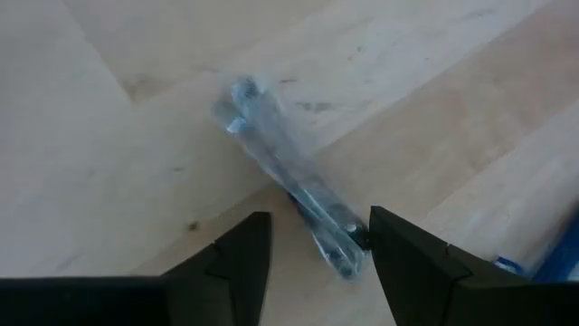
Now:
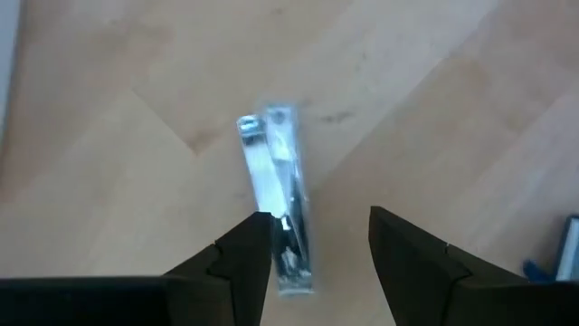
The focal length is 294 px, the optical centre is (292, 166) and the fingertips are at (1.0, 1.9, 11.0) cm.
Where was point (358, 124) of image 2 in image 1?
[338, 120]
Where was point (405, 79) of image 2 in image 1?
[397, 85]
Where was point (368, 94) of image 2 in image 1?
[356, 90]
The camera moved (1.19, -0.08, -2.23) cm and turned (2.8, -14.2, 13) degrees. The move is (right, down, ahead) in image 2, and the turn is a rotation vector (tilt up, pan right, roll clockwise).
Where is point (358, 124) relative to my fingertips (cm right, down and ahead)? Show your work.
In image 1: (338, 120)
Lens distortion: small
With the camera's turn undone = (338, 120) rotated by (-2.8, 14.2, -13) degrees = (405, 114)
Parallax in x = 405 − 358 = 47 px
Pixels from centre = 405 − 292 = 113 px
Depth = (focal length × move right − pixels from centre × move ahead) ÷ parallax = (294 × 1.19 − 113 × (-2.23)) ÷ 47 = (349.86 − (-251.99)) ÷ 47 = 601.85 ÷ 47 = 12.8 cm
Right of the camera = (x − centre x) × depth ÷ focal length = (358 − 292) × 12.8 ÷ 294 = 2.9 cm
Down from the camera = (y − centre y) × depth ÷ focal length = (124 − 166) × 12.8 ÷ 294 = -1.8 cm
From the fingertips = (right, down, depth) − fingertips = (2.9, -1.8, 12.8) − (1.0, 1.9, 11.0) = (1.9, -3.7, 1.8) cm
Is that point where the fingertips would close? no
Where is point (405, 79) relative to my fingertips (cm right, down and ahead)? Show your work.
In image 1: (397, 85)
Lens distortion: small
With the camera's turn undone = (397, 85) rotated by (-2.8, 14.2, -13) degrees = (463, 59)
Parallax in x = 463 − 405 = 58 px
Pixels from centre = 463 − 292 = 171 px
Depth = (focal length × move right − pixels from centre × move ahead) ÷ parallax = (294 × 1.19 − 171 × (-2.23)) ÷ 58 = (349.86 − (-381.33)) ÷ 58 = 731.19 ÷ 58 = 12.6 cm
Right of the camera = (x − centre x) × depth ÷ focal length = (405 − 292) × 12.6 ÷ 294 = 4.8 cm
Down from the camera = (y − centre y) × depth ÷ focal length = (79 − 166) × 12.6 ÷ 294 = -3.7 cm
From the fingertips = (right, down, depth) − fingertips = (4.8, -3.7, 12.6) − (1.0, 1.9, 11.0) = (3.8, -5.6, 1.6) cm
Is that point where the fingertips would close? no
